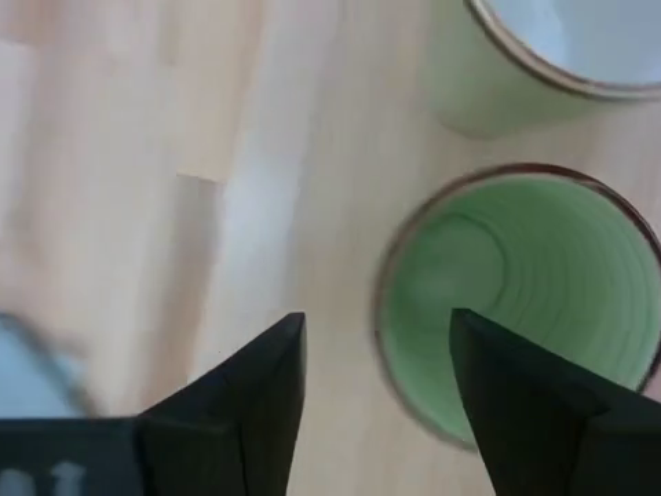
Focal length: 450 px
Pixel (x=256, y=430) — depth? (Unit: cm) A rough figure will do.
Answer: Somewhere near 6 centimeters.
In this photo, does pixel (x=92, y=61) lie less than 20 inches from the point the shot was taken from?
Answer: yep
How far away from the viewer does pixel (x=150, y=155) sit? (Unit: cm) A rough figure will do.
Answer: Roughly 28 centimeters from the viewpoint.
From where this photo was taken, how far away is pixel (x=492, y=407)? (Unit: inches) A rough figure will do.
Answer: Roughly 3 inches from the viewpoint.
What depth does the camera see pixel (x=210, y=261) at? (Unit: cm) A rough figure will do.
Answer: 28 centimeters from the camera.
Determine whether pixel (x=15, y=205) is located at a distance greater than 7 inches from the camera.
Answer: yep
